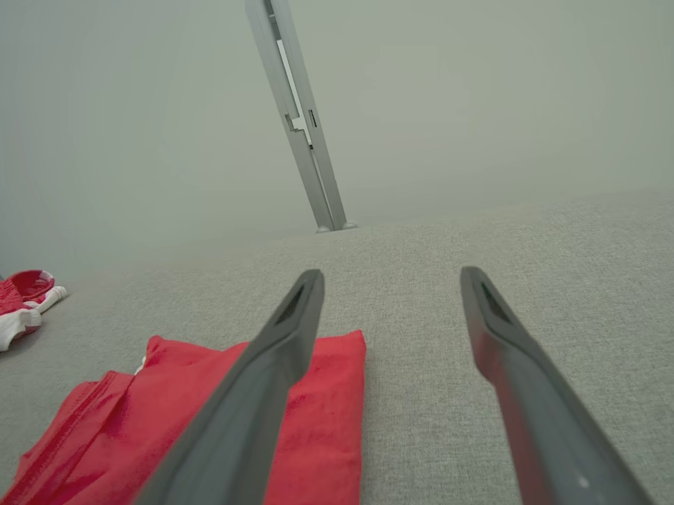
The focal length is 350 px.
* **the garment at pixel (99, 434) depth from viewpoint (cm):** 22
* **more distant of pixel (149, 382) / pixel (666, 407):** pixel (149, 382)
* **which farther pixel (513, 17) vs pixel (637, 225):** pixel (513, 17)
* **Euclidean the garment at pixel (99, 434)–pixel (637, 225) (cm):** 48
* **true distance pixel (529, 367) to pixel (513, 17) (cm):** 72
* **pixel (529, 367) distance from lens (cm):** 7
